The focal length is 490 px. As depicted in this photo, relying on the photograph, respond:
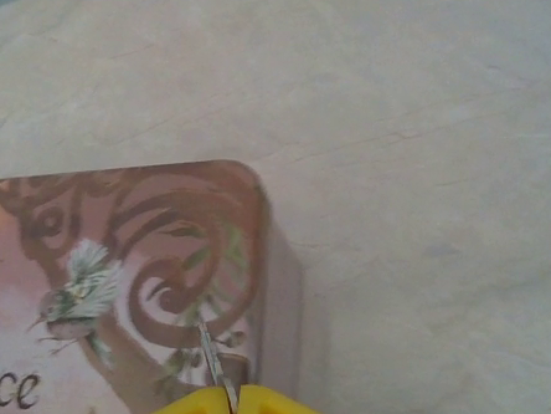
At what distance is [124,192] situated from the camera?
179 mm

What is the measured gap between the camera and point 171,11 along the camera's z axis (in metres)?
0.323

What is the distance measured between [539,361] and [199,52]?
0.783ft

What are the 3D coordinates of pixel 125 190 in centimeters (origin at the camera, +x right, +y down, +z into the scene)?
(-5.6, -0.6, 17.9)

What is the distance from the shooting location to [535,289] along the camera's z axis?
203 millimetres

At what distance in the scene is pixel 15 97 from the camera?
0.328 metres

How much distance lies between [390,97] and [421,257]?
8.6 centimetres

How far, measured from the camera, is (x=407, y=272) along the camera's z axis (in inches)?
8.54

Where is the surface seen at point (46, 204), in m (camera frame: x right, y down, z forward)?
(-0.091, -0.001, 0.185)

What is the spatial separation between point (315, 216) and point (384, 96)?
0.073m

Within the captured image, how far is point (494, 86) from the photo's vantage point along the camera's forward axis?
24.5 centimetres

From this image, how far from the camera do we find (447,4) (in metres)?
0.271

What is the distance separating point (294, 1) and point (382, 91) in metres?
0.087

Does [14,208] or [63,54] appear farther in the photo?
[63,54]

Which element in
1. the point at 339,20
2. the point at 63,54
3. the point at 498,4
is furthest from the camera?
the point at 63,54

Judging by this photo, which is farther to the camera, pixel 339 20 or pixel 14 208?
pixel 339 20

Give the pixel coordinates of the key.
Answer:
[217, 364]

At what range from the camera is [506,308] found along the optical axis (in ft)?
0.664
